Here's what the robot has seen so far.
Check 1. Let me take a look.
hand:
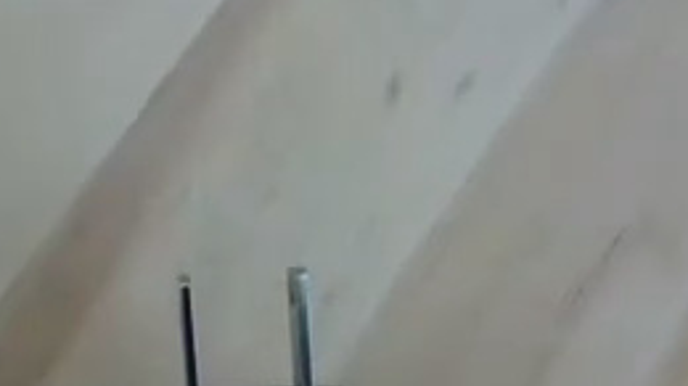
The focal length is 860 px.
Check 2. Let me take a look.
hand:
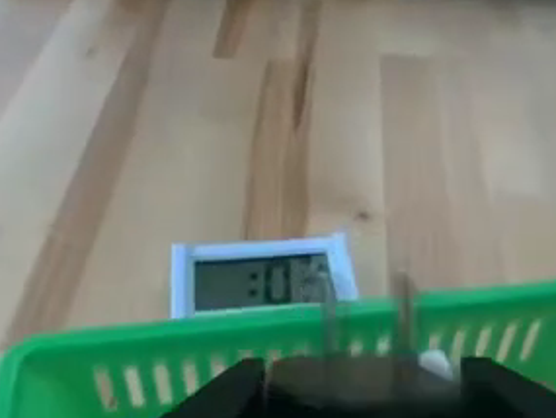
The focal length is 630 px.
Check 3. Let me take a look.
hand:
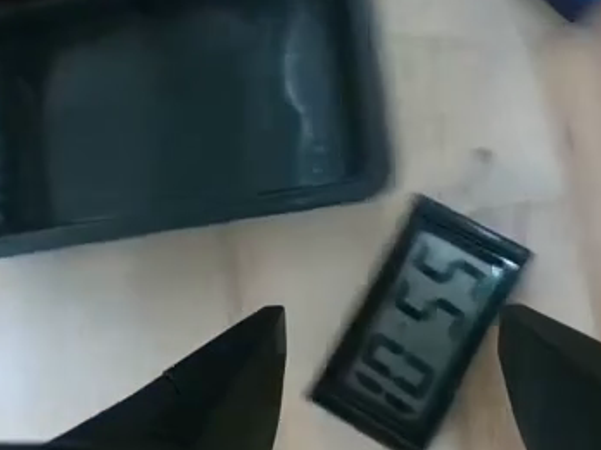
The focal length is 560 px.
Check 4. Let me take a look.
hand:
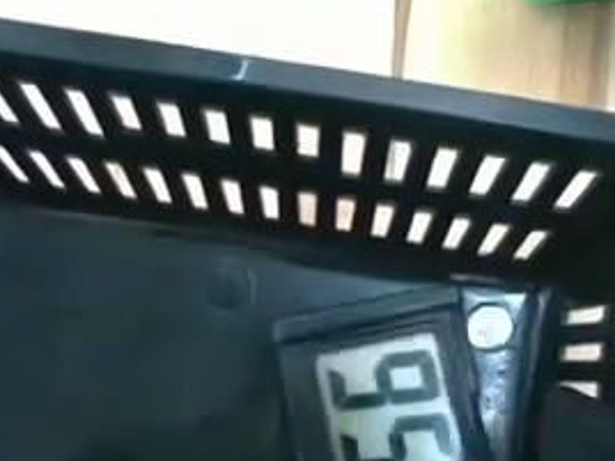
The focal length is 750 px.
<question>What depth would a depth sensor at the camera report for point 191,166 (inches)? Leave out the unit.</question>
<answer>4.9</answer>
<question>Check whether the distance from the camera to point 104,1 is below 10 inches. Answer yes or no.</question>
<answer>Yes</answer>
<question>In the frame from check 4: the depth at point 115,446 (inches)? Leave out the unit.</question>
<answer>5.5</answer>
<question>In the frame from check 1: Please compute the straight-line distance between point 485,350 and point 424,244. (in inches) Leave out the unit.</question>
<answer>0.7</answer>
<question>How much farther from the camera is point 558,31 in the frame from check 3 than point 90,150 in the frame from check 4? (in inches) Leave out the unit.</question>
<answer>1.2</answer>
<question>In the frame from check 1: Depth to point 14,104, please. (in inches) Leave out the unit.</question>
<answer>4.4</answer>
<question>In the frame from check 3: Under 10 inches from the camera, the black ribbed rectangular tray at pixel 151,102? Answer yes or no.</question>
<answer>Yes</answer>
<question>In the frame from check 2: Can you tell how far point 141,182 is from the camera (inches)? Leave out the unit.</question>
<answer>10.6</answer>
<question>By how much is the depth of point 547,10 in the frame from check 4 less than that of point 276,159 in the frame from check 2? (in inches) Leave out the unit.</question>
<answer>4.8</answer>
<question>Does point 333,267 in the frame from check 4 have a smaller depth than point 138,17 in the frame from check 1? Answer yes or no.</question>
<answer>No</answer>
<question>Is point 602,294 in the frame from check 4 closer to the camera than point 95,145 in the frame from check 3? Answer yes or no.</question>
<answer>Yes</answer>
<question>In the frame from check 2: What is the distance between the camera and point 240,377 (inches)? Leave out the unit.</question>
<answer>3.7</answer>
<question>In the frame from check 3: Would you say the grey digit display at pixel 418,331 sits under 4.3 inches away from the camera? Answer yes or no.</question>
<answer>No</answer>
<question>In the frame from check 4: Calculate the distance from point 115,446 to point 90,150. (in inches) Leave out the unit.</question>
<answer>2.2</answer>
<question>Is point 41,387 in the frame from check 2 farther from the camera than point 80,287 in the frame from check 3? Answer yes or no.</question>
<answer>No</answer>
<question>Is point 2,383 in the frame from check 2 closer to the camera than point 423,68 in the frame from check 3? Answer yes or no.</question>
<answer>Yes</answer>
